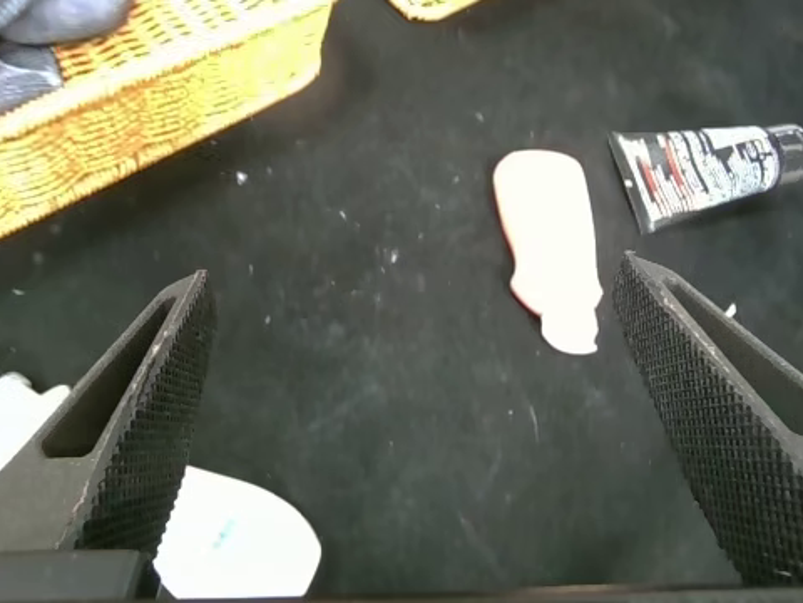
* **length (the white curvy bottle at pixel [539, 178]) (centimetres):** 11.6
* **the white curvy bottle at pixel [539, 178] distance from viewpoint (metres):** 0.304
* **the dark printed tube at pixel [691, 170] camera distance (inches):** 13.9
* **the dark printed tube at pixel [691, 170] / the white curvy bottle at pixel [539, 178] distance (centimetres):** 12.7
